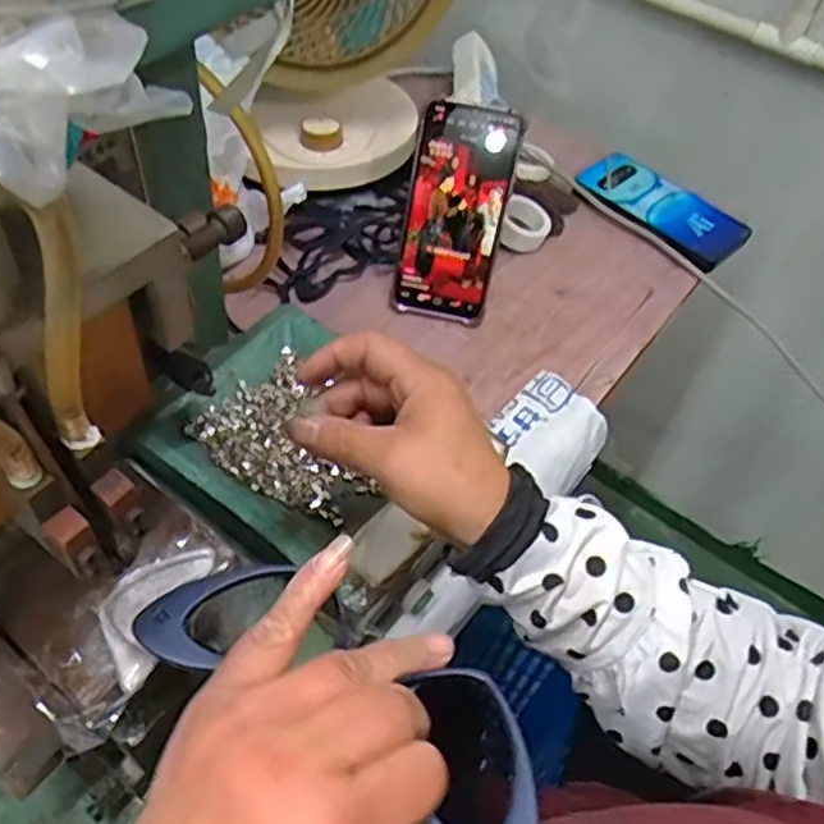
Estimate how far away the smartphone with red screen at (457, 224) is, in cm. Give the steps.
Edges: (477, 104), (435, 316)
Physical size ≈ 17.2 cm
Size in the image = √((477 − 435)² + (316 − 104)²) = 216 px
Focal length ≈ 770 px
Distance from the camera = focal length × physical size ÷ size in the image = 770 × 17.2 ÷ 216 = 61.3 cm
